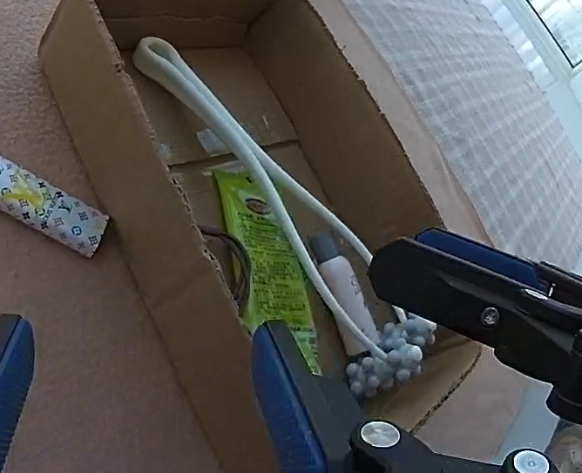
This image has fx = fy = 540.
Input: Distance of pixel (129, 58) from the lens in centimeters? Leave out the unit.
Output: 30.7
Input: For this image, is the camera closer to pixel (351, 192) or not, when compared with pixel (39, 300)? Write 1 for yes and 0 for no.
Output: 0
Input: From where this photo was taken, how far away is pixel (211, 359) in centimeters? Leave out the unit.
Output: 22.3
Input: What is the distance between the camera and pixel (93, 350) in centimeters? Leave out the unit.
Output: 22.6
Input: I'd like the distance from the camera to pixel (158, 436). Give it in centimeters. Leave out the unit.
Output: 22.9
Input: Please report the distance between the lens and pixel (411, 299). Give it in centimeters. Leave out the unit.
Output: 20.6
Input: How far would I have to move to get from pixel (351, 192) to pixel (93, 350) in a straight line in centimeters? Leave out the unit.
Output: 20.7
